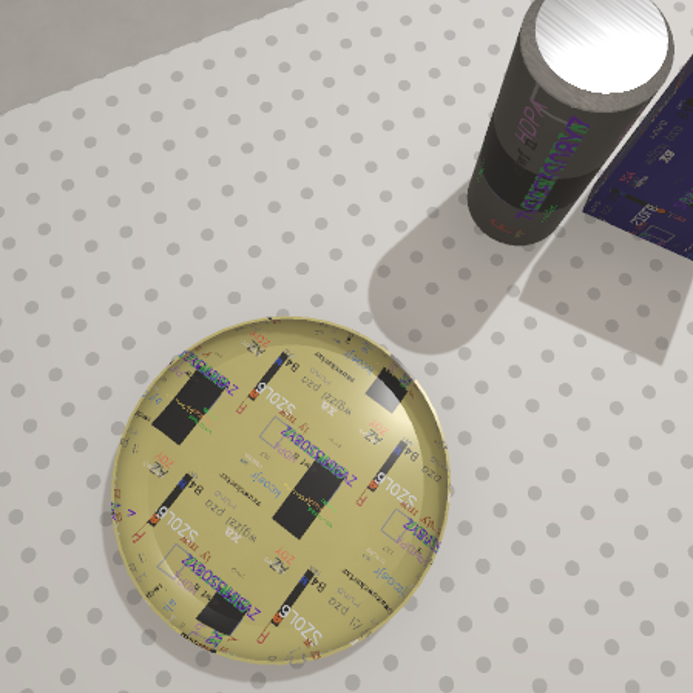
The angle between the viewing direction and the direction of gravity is 12°.
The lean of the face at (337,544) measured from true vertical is 90°.
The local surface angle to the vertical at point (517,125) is 0°.
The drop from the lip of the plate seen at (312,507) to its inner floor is 14 millimetres.
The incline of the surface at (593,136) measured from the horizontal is 90°.
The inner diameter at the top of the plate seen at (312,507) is 152 millimetres.
